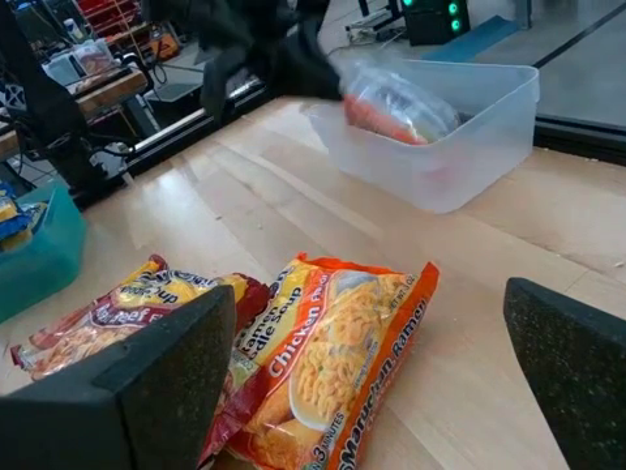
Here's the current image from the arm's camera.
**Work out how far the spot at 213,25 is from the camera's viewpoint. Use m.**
0.362 metres

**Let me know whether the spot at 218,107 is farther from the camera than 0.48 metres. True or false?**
false

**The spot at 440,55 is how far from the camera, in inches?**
126.7 inches

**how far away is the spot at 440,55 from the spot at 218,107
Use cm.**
332.2 centimetres

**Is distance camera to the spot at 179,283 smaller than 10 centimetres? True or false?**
false

